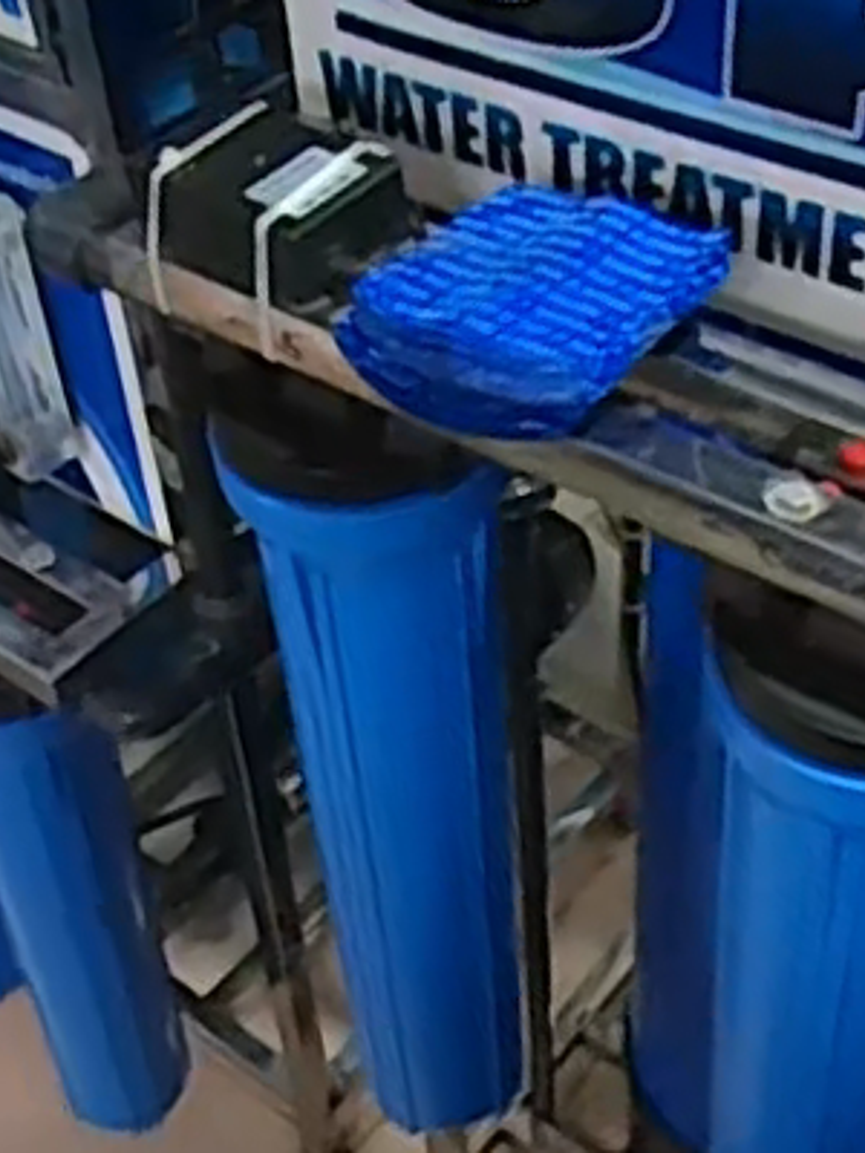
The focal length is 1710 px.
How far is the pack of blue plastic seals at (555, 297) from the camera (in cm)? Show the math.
Opposite edges: (350, 288), (718, 288)
True size ≈ 13.0 cm
Size in the image = 718 - 350 = 368 px
Depth = focal length * true size / size in the image = 1710 * 13.0 / 368 = 60.4 cm
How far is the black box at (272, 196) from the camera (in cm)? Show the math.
Opposite edges: (163, 155), (400, 243)
True size ≈ 9.8 cm
Size in the image = sqrt((400 - 163)^2 + (243 - 155)^2) = 253 px
Depth = focal length * true size / size in the image = 1710 * 9.8 / 253 = 66.2 cm
